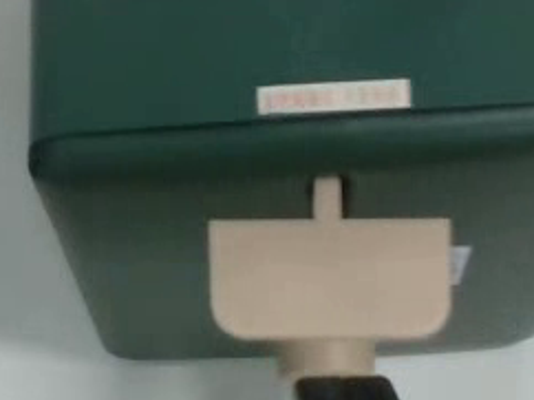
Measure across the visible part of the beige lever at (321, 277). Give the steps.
Real span: about 4.6 cm
Endpoints: (211, 284), (451, 269)
Apparent span = sqrt((451 - 211)^2 + (284 - 269)^2) = 240 px
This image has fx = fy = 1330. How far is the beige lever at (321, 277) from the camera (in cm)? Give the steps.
Distance = focal length * real span / apparent span = 1330 * 4.6 / 240 = 25.5 cm
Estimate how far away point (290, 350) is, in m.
0.256
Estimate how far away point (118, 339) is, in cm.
38.6
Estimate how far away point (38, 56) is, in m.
0.278
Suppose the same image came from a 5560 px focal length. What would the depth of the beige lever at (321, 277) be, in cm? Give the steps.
Distance = focal length * real span / apparent span = 5560 * 4.6 / 240 = 106.6 cm
